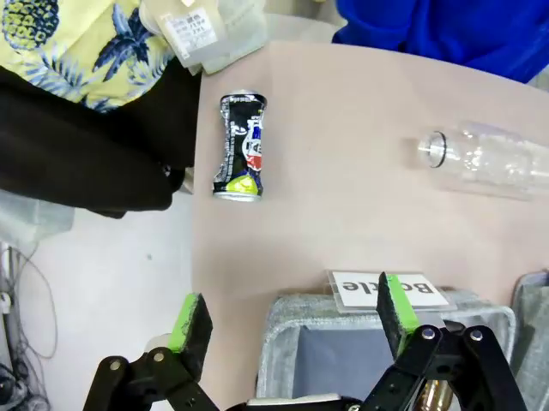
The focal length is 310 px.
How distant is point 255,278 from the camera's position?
0.338 meters

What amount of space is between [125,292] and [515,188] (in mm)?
1274

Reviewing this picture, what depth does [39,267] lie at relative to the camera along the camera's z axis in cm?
112.1

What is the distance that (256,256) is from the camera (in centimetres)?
34.1

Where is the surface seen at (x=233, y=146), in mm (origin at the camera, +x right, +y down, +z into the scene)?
(-41, -62, 299)

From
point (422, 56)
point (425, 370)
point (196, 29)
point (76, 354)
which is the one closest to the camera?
point (425, 370)

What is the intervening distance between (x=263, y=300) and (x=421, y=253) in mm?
194

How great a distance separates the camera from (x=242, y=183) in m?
0.295

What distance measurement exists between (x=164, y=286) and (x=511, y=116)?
1188 mm

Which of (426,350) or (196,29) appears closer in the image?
(426,350)

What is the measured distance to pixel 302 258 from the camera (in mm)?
341

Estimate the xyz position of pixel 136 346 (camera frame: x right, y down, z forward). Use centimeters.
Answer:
(-57.1, 56.1, 110.8)

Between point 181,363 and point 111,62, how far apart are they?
27.9 cm

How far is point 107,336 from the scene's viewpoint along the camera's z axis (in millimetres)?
1107

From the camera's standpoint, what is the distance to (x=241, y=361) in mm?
329

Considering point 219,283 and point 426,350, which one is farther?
point 219,283

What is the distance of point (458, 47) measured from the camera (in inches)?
14.00

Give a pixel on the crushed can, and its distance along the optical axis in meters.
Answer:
[241, 148], 0.298 meters
